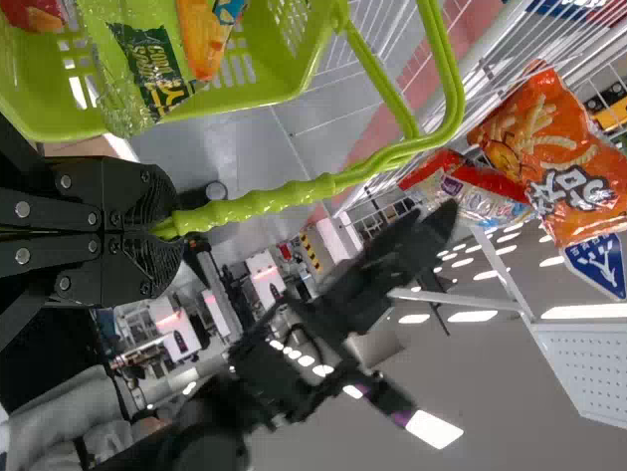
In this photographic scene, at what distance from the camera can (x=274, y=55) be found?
372 mm

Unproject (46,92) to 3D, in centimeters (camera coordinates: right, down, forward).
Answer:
(-20.6, -11.0, 29.7)

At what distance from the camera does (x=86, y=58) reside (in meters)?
0.31

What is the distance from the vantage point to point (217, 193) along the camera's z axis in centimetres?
266.9

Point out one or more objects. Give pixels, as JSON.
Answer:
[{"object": "green basket", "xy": [287, 96]}]

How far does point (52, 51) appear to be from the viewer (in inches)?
11.89

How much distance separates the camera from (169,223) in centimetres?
17.7

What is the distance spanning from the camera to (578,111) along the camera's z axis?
472 mm

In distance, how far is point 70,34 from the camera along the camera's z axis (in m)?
0.30

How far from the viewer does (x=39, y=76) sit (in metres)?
0.30

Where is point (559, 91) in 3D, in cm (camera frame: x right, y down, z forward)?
(30.7, -18.0, 47.9)
